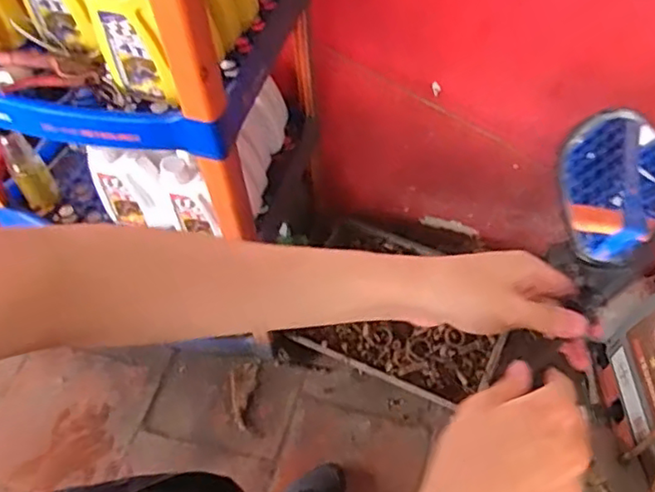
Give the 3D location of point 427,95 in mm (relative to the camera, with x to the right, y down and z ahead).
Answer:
(213, -314, 1246)

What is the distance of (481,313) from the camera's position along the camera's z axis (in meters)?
0.40

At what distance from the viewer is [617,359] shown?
1092 mm

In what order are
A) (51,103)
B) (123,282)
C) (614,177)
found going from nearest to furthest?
(123,282), (614,177), (51,103)

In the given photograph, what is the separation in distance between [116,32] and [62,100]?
5.57 inches

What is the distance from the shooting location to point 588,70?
107.6cm

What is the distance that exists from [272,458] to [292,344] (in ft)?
0.80

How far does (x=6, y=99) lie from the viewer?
0.90 meters

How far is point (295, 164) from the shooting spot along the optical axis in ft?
4.56

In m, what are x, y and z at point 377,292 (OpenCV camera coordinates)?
(0.036, 0.031, 0.413)

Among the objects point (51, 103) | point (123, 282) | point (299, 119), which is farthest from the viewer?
point (299, 119)

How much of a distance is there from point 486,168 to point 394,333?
433 millimetres

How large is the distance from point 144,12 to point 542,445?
71.4 centimetres

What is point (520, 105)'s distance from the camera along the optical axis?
118.2 cm

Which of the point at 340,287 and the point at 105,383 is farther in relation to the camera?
the point at 105,383

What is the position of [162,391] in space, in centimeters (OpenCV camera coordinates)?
(-34.7, 31.3, 143.9)

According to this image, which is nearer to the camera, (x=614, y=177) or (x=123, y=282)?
(x=123, y=282)

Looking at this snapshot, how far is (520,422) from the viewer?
13.08 inches

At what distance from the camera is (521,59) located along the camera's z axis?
3.668 ft

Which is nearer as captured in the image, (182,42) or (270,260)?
(270,260)

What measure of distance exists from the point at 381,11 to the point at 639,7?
46.9 centimetres

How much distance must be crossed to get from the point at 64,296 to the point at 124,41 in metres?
0.55

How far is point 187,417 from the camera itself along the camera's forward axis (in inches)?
55.42
